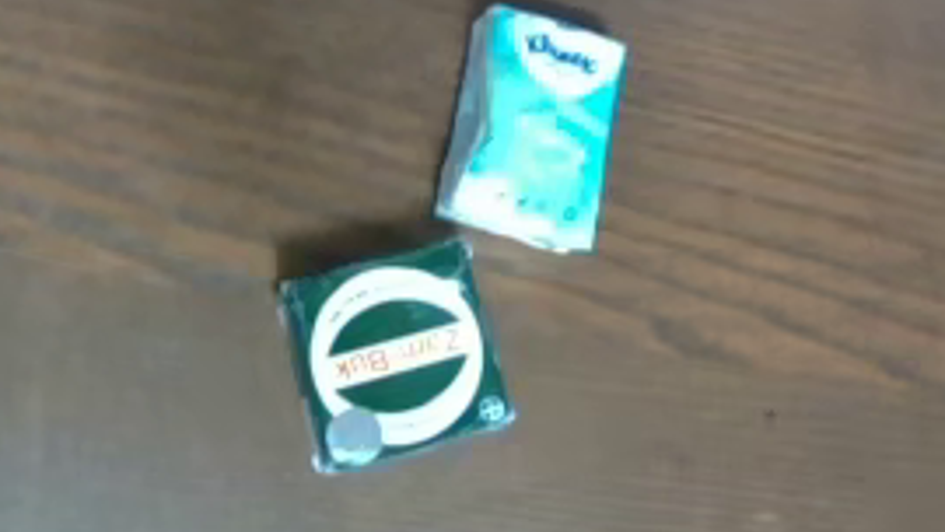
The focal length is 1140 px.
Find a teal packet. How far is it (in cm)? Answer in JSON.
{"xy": [537, 103], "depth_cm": 38.1}
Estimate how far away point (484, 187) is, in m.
0.372
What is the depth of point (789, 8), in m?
0.449
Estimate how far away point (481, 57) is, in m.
0.387
